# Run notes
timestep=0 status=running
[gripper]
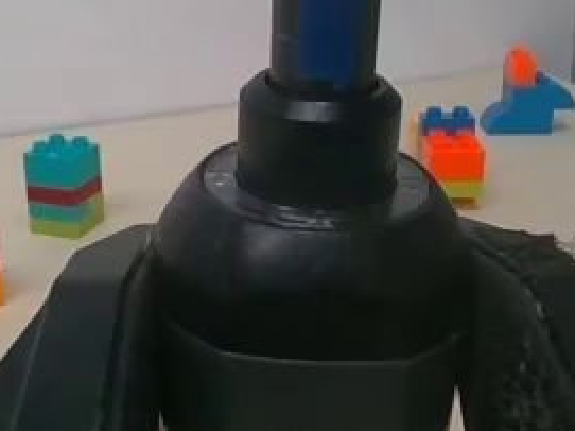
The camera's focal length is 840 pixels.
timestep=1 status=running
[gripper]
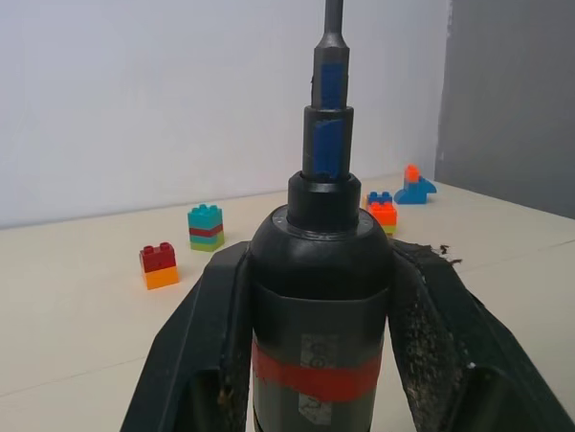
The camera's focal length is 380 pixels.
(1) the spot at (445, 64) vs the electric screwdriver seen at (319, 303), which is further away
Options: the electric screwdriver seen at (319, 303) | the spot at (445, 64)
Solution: the spot at (445, 64)
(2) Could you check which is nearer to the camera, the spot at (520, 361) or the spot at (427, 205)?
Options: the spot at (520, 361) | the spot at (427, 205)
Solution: the spot at (520, 361)
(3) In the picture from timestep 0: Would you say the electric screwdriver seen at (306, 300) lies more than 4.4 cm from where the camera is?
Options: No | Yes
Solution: Yes
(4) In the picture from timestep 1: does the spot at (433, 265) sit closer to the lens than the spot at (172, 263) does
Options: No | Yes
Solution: Yes
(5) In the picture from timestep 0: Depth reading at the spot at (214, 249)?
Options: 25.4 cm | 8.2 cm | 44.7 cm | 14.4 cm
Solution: 8.2 cm
